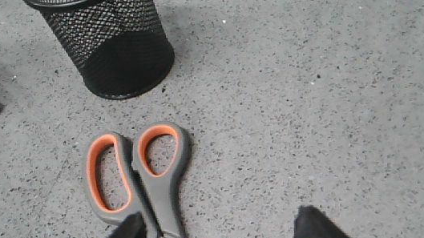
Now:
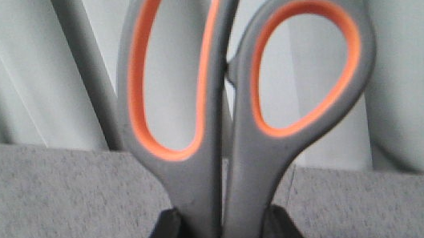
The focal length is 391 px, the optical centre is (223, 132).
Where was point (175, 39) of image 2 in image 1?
out of view
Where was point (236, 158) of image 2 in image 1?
moved
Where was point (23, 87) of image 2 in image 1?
out of view
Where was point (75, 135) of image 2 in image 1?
out of view
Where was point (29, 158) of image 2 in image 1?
out of view
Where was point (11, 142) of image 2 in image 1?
out of view
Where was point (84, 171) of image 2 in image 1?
out of view
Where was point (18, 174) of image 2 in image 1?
out of view
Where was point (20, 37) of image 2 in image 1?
out of view
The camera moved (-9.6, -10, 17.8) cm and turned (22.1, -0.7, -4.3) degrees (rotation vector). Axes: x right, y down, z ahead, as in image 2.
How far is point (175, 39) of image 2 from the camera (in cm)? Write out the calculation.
In image 1: out of view, so can't triangulate
Depth by eye ≈ 36.4 cm
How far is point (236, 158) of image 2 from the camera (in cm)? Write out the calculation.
In image 1: it moved, so can't triangulate
Depth by eye ≈ 11.7 cm
